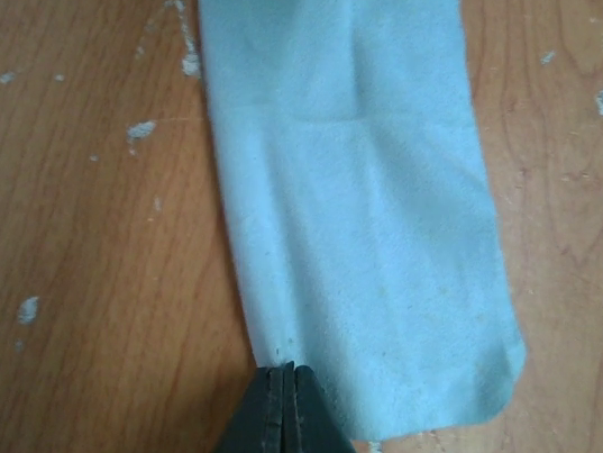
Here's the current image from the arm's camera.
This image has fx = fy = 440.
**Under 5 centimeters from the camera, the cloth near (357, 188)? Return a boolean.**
False

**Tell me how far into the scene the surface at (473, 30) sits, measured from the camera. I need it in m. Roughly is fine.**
I'd estimate 0.12 meters.

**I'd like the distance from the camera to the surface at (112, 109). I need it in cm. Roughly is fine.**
It's roughly 10 centimeters from the lens.

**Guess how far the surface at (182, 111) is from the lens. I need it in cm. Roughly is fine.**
11 centimeters or so.

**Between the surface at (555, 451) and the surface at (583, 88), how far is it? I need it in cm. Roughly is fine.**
About 9 centimeters apart.

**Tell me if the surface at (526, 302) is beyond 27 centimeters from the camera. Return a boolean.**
False

